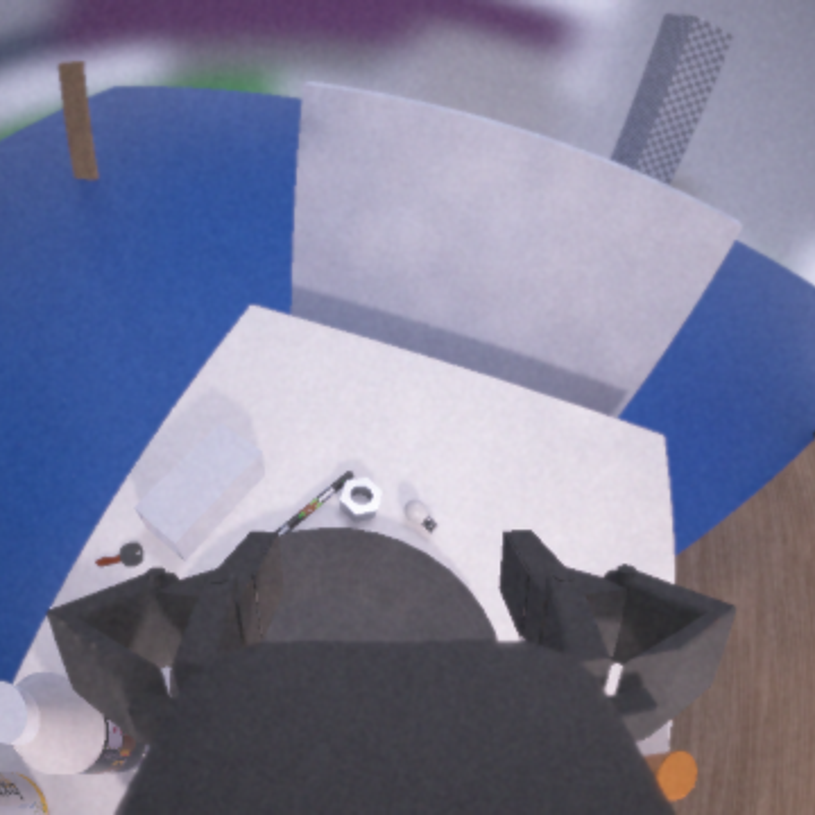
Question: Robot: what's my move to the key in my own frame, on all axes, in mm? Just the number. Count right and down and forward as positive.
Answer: (-219, 109, 206)

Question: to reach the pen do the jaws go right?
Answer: No.

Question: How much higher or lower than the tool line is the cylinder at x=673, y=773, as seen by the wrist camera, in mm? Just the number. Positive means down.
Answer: 249

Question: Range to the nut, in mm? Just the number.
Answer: 422

